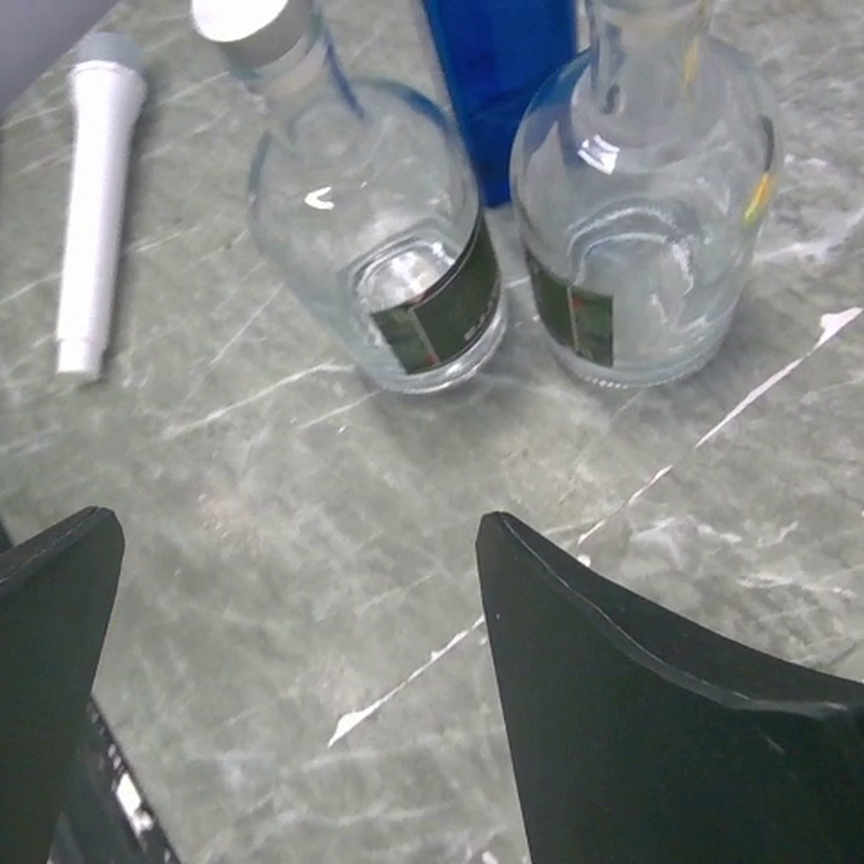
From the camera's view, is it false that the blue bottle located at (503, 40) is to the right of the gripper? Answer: no
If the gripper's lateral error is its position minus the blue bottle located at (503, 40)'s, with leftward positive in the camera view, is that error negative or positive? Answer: positive
